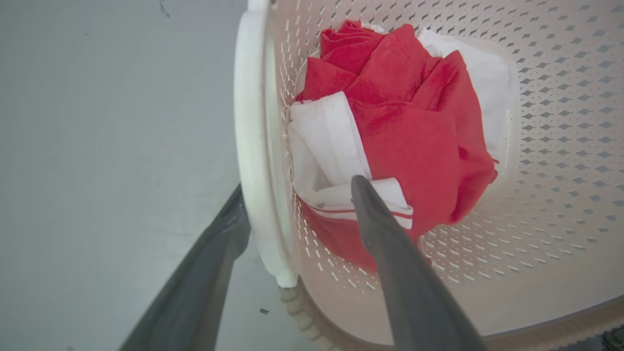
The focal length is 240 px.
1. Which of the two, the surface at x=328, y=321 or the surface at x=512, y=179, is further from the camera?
the surface at x=512, y=179
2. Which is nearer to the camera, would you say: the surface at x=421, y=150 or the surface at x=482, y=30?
the surface at x=421, y=150
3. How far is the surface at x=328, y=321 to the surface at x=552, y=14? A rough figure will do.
roughly 30 centimetres
